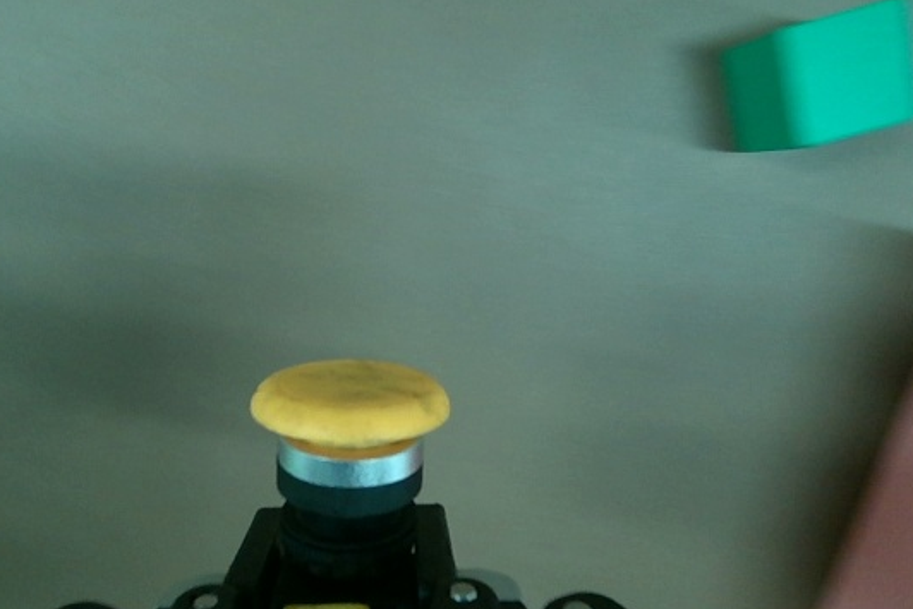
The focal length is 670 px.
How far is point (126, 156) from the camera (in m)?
0.314
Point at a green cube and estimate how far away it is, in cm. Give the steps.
Position in the image: (838, 76)
Edge pixels: (811, 22), (840, 138)
Apparent size = √((840 - 811)² + (138 - 22)²) = 120 px
Physical size ≈ 4.8 cm
Distance = focal length × physical size / apparent size = 670 × 4.8 / 120 = 26.8 cm
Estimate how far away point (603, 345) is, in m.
0.336
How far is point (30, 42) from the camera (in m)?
0.303
